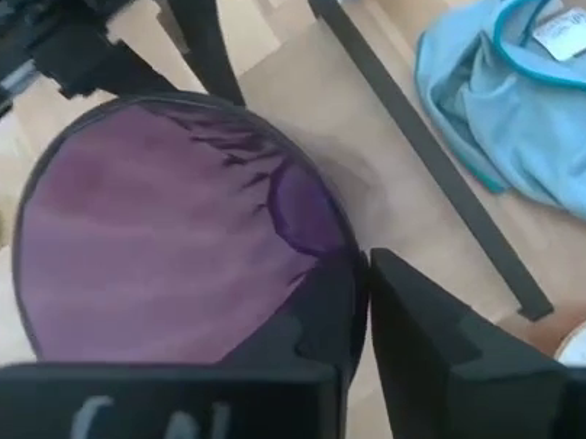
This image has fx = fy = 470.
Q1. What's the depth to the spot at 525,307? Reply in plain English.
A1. The spot at 525,307 has a depth from the camera of 8.0 inches.

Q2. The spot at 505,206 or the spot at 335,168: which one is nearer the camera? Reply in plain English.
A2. The spot at 505,206 and the spot at 335,168 differ in depth, and the closer of them is the spot at 335,168.

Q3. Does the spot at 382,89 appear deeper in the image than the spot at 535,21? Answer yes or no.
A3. No

